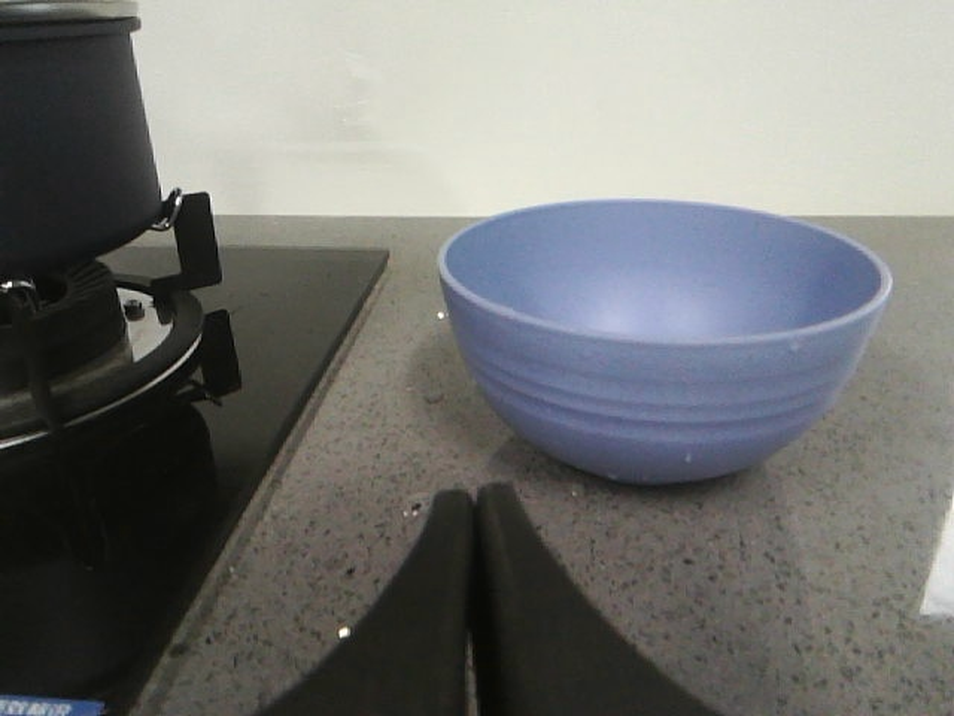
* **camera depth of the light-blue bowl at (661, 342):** 19.0 cm
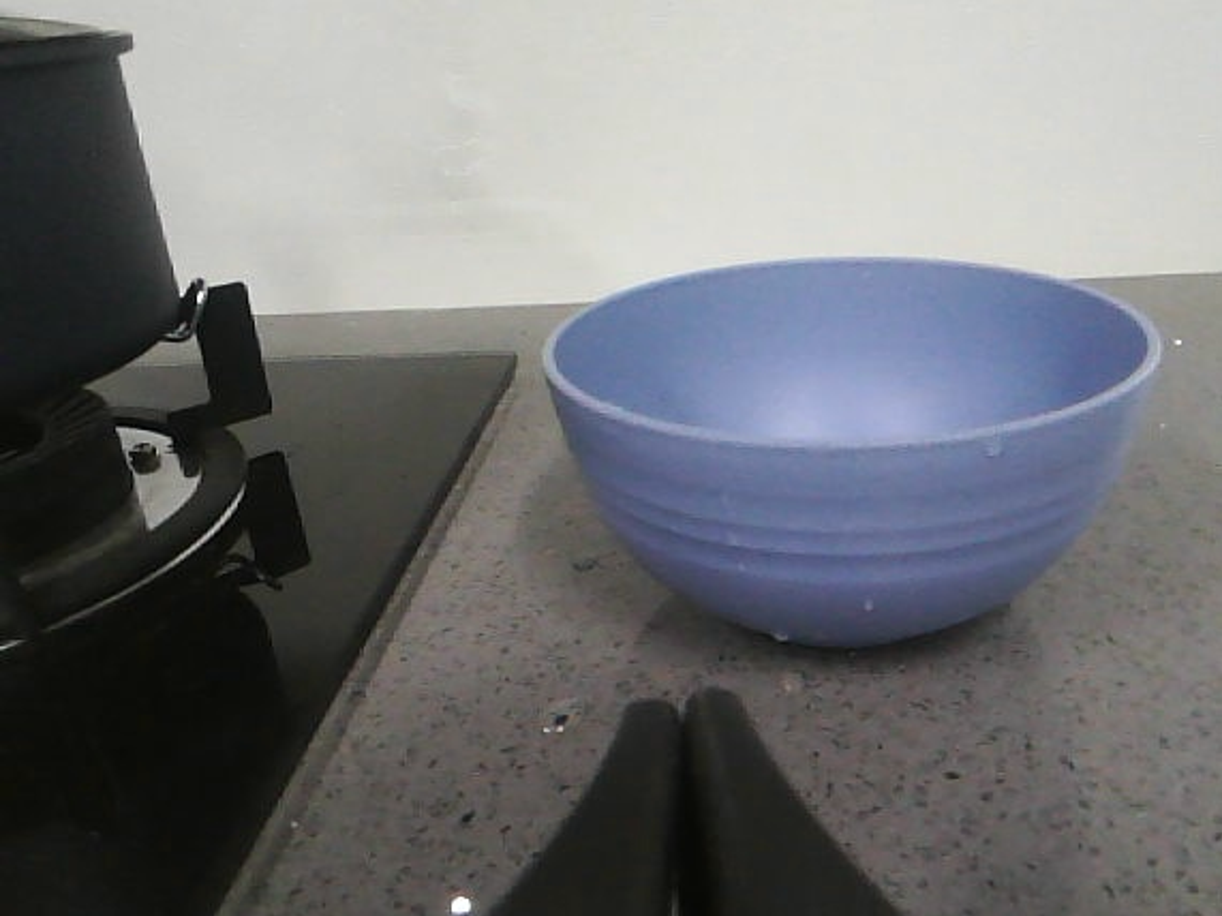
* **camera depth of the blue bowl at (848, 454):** 19.0 cm
